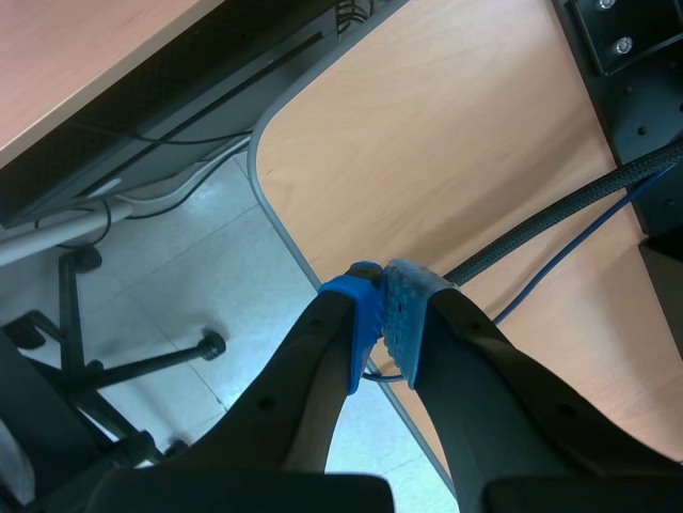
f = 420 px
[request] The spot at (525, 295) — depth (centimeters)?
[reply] 33.7
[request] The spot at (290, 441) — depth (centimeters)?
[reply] 6.1
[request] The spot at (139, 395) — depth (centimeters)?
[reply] 120.1
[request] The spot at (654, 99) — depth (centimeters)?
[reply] 29.0
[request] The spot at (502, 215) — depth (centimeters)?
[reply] 32.1
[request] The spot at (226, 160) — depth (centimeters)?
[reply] 100.1
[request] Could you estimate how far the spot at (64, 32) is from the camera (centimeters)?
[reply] 29.8
